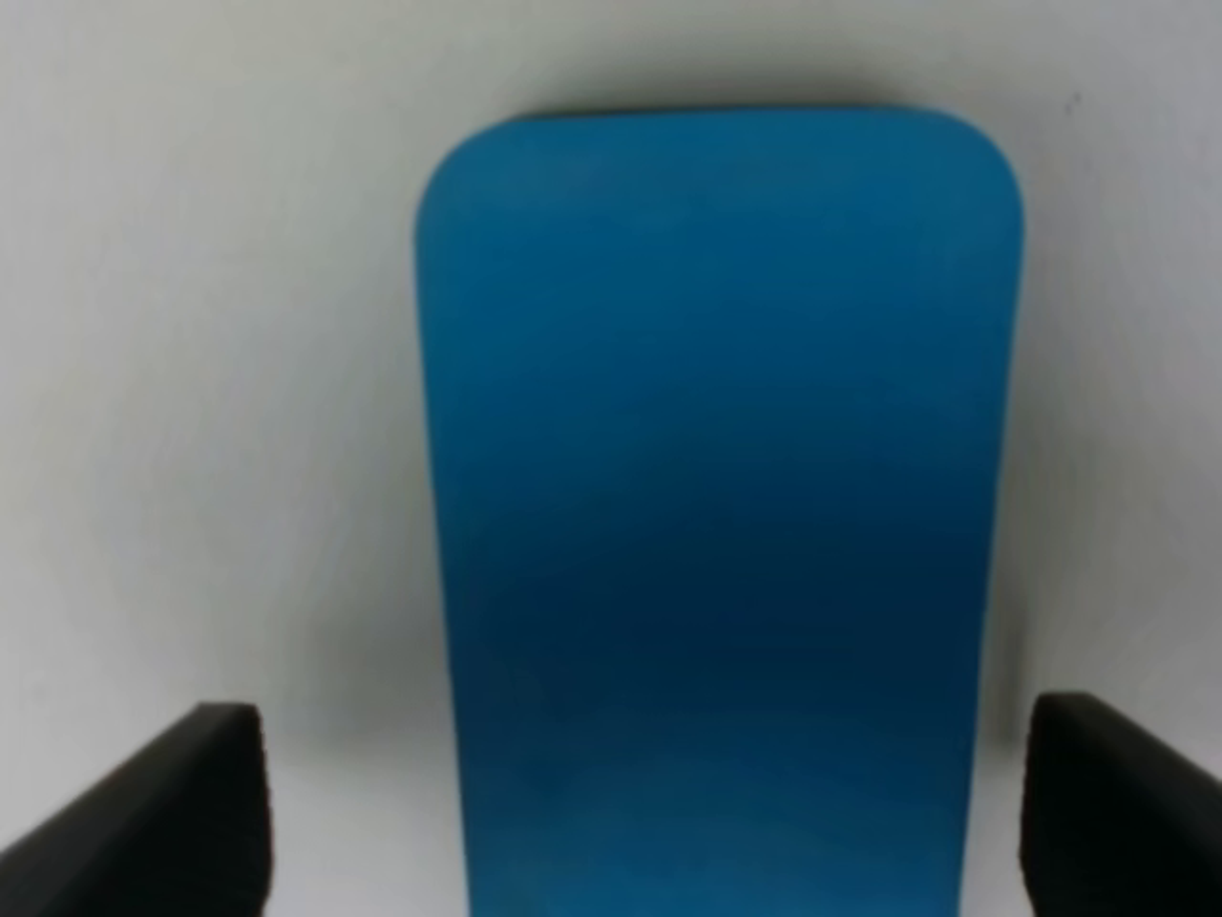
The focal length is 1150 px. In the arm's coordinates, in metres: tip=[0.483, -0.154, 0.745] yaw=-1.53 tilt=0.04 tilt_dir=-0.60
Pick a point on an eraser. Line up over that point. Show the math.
Eraser: at (716, 497)
Where the gripper would land: (655, 760)
Gap right in the picture ~ 0.005 m
Gap up in the picture ~ 0.031 m
Picture right, in the arm's axes = (cos(yaw), sin(yaw)) = (cos(-1.53), sin(-1.53)) = (0.041, -0.999)
Picture up, in the arm's axes = (-sin(yaw), cos(yaw)) = (0.999, 0.041)
Move = gap right * picture right + gap up * picture up = 0.005 * (0.041, -0.999) + 0.031 * (0.999, 0.041) = (0.031, -0.004) m
Target = tip + move = (0.483, -0.154) + (0.031, -0.004) = (0.514, -0.158) m
Length of the move = sqrt(0.031**2 + (-0.004)**2) = 0.031 m
Lined up to begin with (within 0.02 m)? 0.031 >= 0.02, so no
